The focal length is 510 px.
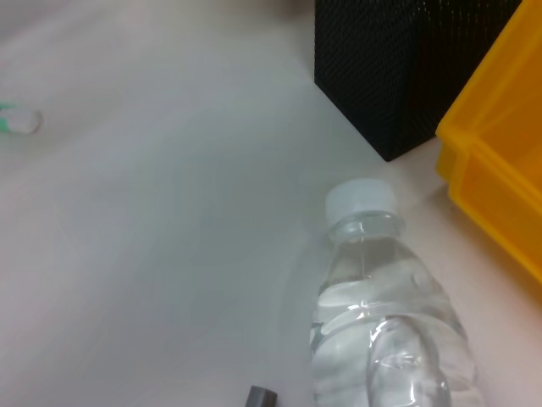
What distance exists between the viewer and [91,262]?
254mm

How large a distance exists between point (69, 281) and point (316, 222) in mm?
123

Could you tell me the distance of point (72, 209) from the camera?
0.885 feet

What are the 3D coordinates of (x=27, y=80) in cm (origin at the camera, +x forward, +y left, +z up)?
(31.9, 15.4, 7.6)

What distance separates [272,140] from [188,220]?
6.5 centimetres

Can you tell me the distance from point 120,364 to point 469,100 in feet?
0.596

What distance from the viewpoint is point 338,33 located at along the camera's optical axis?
0.248 meters

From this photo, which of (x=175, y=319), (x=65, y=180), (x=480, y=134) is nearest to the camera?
(x=480, y=134)

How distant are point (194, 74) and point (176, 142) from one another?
0.051 m

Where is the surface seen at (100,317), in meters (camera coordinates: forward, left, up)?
(0.239, 0.082, -0.052)

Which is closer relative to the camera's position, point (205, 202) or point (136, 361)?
point (136, 361)

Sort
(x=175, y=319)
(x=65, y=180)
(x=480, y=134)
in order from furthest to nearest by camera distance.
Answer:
(x=65, y=180), (x=175, y=319), (x=480, y=134)

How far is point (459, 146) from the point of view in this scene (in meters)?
0.198

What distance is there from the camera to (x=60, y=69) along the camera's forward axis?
32.2 centimetres

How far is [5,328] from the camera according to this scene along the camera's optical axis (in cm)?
24.0

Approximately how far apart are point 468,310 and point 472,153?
0.074m

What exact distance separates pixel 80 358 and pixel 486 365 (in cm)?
17.6

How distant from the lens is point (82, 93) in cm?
31.1

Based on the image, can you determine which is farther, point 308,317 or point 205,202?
point 205,202

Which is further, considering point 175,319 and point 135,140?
point 135,140

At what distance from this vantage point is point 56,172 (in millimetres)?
283

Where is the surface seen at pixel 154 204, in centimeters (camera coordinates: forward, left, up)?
(26.8, 6.4, 0.0)

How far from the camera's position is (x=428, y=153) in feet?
0.892
